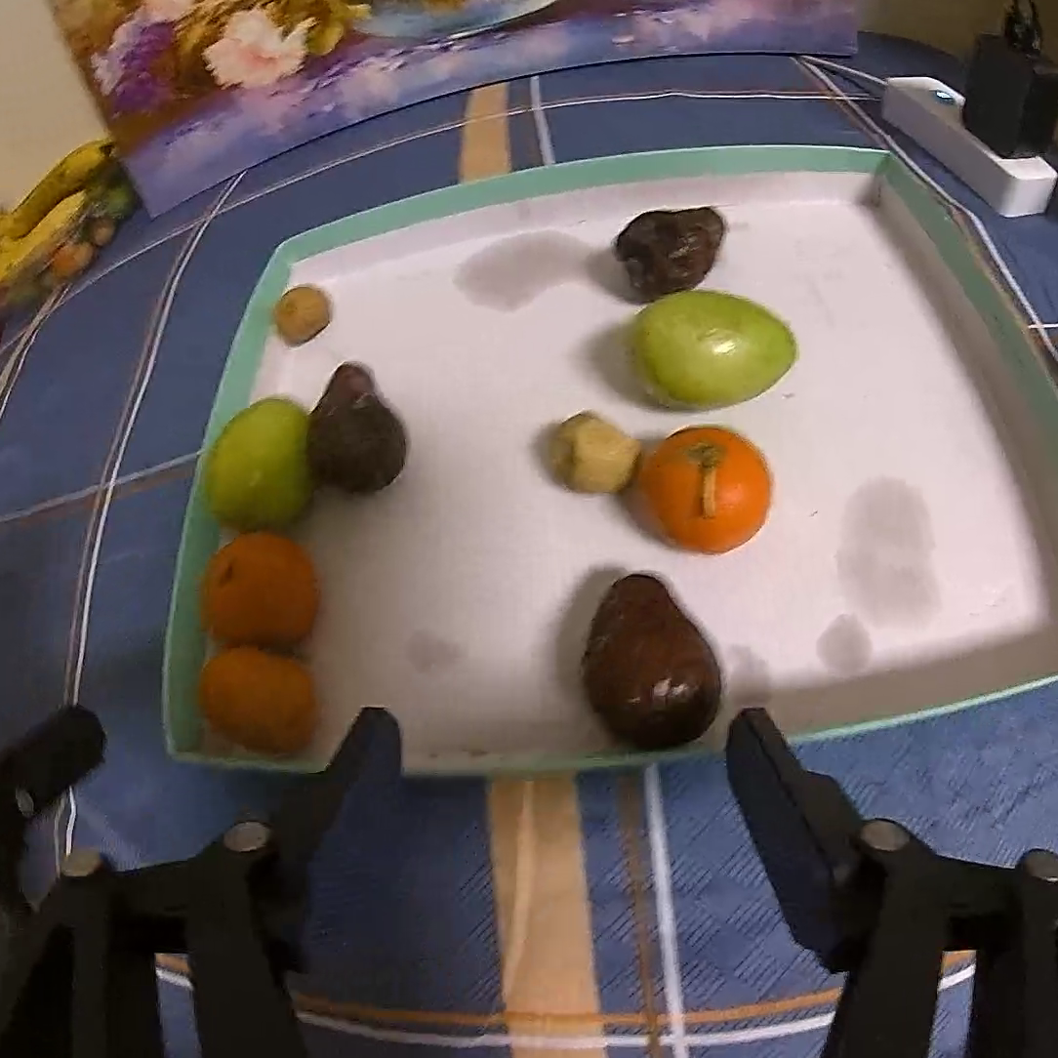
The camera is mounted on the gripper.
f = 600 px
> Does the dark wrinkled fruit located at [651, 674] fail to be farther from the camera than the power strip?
Yes
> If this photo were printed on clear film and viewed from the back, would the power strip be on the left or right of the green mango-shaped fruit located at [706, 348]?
Left
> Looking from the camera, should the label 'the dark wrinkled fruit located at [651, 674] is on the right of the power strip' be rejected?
Yes
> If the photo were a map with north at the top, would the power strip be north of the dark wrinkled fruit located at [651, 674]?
Yes
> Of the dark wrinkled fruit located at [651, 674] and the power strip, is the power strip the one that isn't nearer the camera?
Yes
